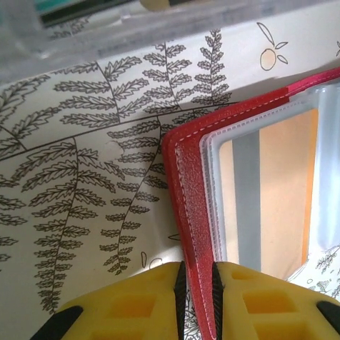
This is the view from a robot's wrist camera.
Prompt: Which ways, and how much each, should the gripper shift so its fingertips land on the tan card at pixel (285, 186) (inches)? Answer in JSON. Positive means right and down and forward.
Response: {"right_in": 1.4, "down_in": -0.6, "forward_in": 1.3}

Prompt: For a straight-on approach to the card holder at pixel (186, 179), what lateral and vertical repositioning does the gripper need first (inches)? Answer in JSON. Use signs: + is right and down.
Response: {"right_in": -0.2, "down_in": -1.2}

